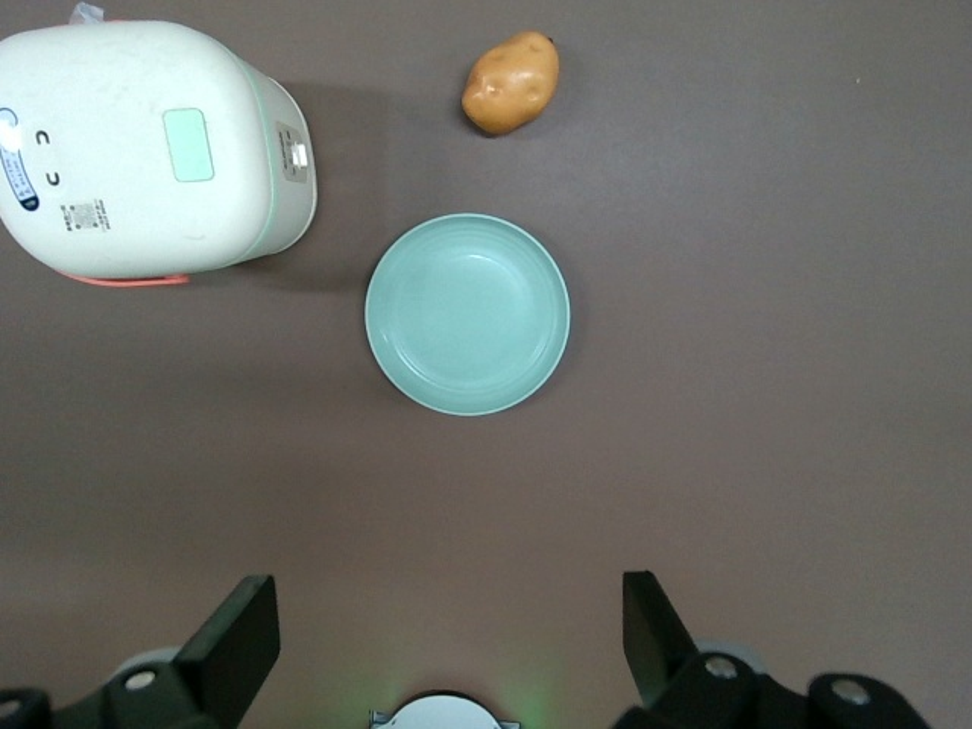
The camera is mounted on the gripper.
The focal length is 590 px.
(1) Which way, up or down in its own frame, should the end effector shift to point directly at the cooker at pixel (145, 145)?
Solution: up
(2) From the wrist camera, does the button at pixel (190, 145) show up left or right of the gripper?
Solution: left
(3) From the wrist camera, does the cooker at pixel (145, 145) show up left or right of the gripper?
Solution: left
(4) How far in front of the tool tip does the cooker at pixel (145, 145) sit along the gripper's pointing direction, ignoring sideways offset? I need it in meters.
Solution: 0.241
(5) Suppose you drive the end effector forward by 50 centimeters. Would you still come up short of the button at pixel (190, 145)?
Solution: No
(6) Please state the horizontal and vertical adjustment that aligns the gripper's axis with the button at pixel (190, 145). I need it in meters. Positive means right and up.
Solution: -0.187, 0.166
